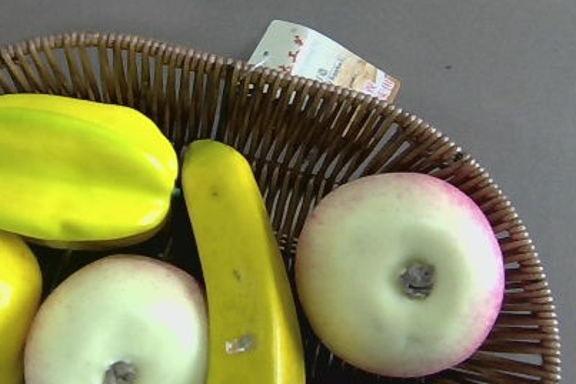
What's the pink-white fruit located at (398,260)'s width? I need it in mm. Format: JSON
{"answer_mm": 76}
distance camera the pink-white fruit located at (398,260)
I need it in mm. Format: JSON
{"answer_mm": 239}
